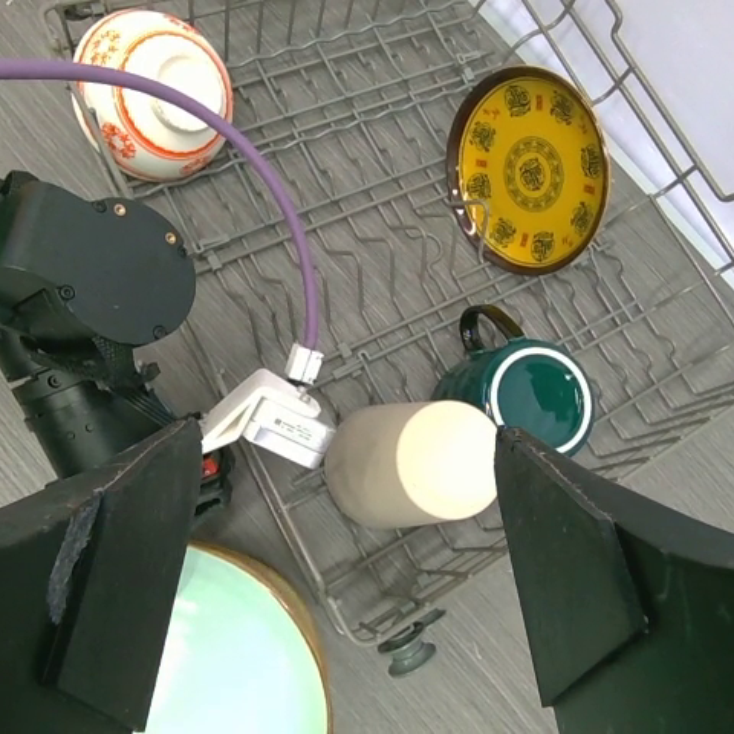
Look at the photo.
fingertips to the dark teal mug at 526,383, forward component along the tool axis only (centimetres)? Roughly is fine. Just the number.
15
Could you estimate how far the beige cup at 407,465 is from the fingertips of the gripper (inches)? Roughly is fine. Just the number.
6
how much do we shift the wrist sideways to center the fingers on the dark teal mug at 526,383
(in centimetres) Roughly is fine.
right by 11
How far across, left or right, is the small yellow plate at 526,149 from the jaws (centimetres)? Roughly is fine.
right by 13
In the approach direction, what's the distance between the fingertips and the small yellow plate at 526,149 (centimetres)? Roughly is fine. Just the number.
33
